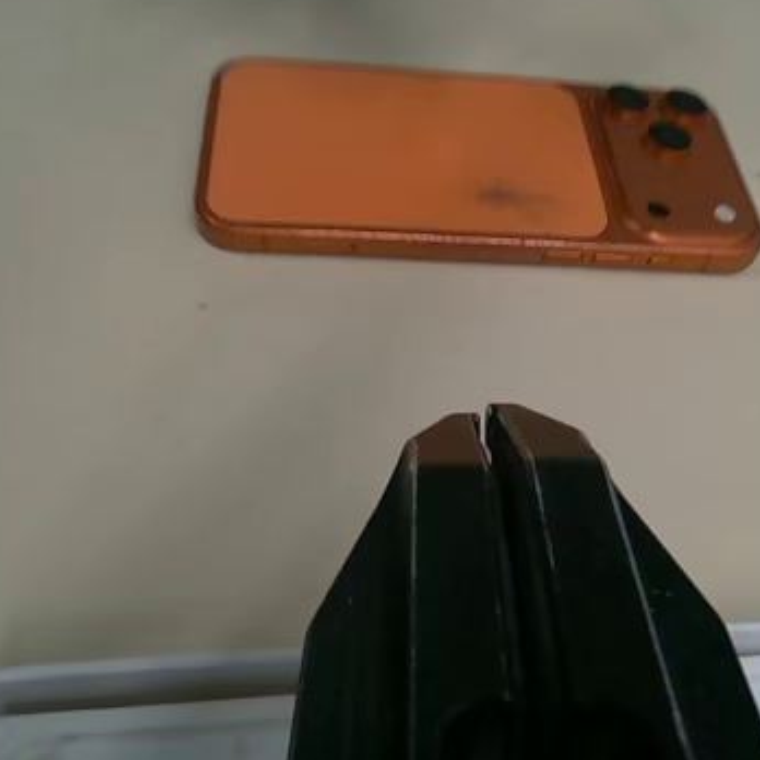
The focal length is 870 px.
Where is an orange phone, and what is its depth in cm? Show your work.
Position in the image: (601, 180)
Edge pixels: (203, 152), (742, 177)
Size in the image = √((742 − 203)² + (177 − 152)²) = 540 px
Actual size ≈ 16.2 cm
Depth = focal length × actual size / size in the image = 870 × 16.2 / 540 = 26.1 cm
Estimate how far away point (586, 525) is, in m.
0.068
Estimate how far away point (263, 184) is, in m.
0.234
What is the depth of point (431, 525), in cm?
6.9
